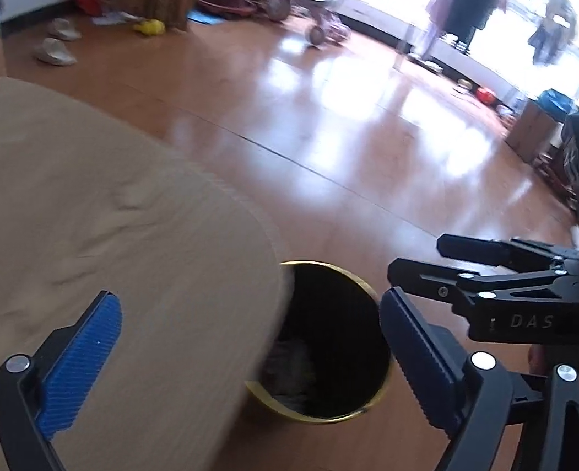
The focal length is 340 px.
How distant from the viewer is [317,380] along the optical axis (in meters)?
0.625

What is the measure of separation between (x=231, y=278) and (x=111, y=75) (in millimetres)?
1300

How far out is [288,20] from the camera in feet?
7.581

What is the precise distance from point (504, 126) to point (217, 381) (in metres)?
3.130

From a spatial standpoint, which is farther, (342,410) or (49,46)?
(49,46)

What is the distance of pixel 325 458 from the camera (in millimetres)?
565

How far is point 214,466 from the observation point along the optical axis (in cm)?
49.9

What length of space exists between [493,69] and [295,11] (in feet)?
6.208

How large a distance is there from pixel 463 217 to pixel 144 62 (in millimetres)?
1511

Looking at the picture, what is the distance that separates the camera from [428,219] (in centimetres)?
115.1

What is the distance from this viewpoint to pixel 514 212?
145.7 cm

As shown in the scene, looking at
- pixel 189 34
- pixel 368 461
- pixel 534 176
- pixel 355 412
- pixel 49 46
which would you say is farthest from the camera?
pixel 534 176

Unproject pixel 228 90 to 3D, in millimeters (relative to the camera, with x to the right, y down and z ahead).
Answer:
(-244, -598, 1290)

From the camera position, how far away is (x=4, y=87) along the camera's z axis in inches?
11.46

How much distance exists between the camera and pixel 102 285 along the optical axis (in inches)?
8.17

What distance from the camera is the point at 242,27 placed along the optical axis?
1881mm

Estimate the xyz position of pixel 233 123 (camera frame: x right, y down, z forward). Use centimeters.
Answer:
(-19.4, -39.6, 114.6)

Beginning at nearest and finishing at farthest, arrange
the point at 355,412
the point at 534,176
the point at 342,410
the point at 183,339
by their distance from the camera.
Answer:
the point at 183,339
the point at 355,412
the point at 342,410
the point at 534,176

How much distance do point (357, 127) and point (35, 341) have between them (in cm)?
143.4

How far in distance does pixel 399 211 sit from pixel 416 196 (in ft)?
0.499

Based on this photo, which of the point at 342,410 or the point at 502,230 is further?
the point at 502,230

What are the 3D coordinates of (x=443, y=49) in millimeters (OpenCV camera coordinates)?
(1461, -1612, 2511)

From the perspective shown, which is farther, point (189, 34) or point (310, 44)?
point (310, 44)
